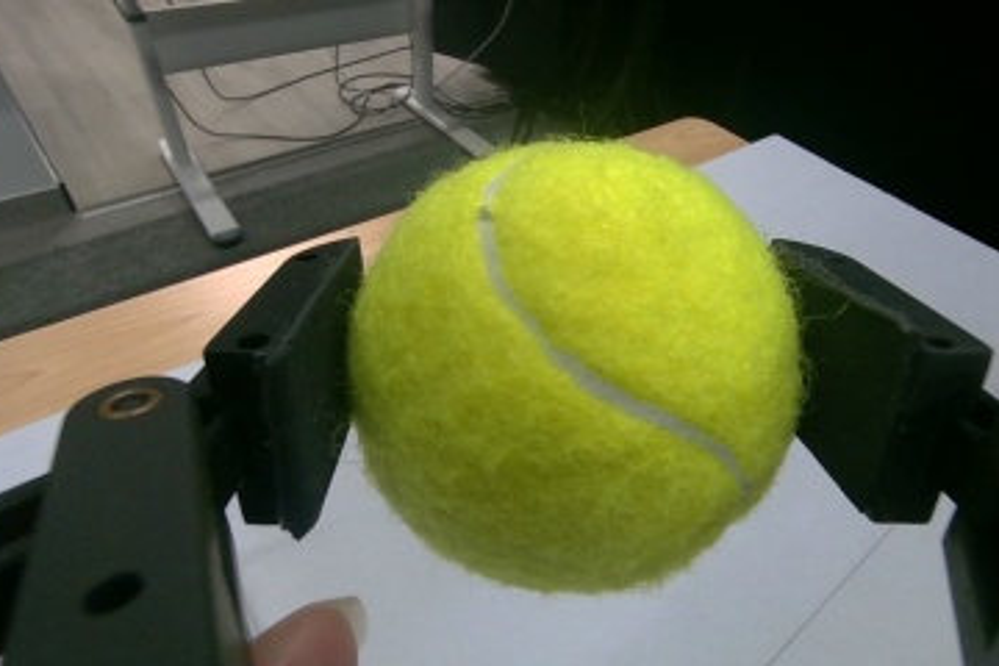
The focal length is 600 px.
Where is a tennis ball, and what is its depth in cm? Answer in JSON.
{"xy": [575, 370], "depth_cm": 7.3}
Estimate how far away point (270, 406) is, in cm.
7.7
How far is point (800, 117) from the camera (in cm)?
130.4
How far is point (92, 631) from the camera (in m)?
0.05
